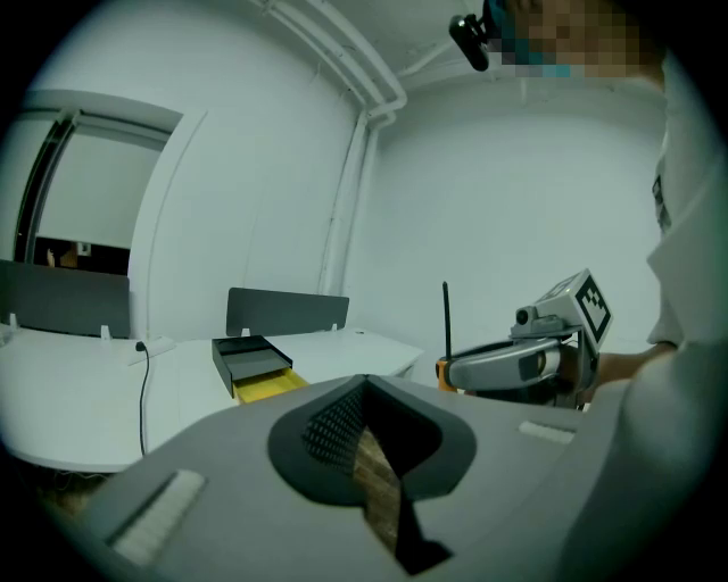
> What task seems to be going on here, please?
Possibly operating or demonstrating with hand-held grippers
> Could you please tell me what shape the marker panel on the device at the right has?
The marker panel is roughly square, though it appears tilted.
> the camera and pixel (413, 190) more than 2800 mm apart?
No.
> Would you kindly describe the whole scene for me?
This is a fisheye view of a white-walled room with white desks, dark grey divider panels and pipes running along the wall and ceiling. A black box with a yellow drawer-like part sits on a desk, and a person with a blurred face stands at the right near a hand-held device bearing a black-and-white marker. A grey gripper part fills the foreground.
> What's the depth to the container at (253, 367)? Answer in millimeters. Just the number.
437
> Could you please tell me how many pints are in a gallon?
Eight pints
